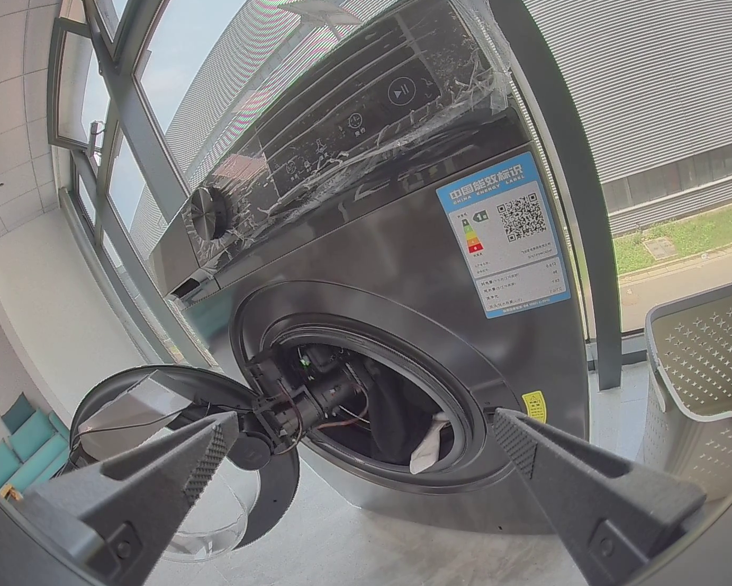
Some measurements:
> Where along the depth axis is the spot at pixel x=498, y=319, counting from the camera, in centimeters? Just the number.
20.6
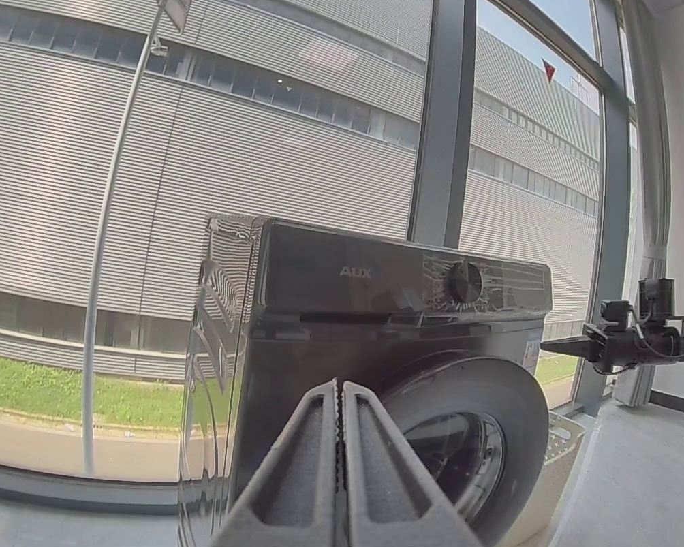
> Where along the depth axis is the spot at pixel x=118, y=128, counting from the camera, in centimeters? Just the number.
72.8
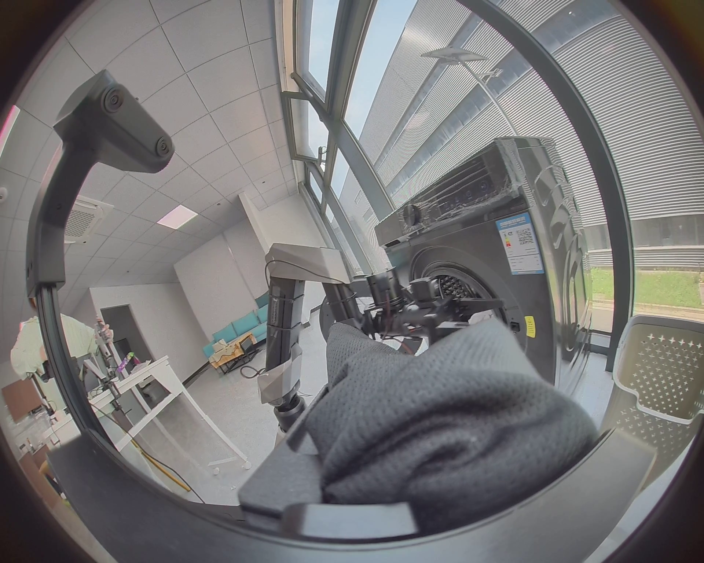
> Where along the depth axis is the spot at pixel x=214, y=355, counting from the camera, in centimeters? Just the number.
309.8
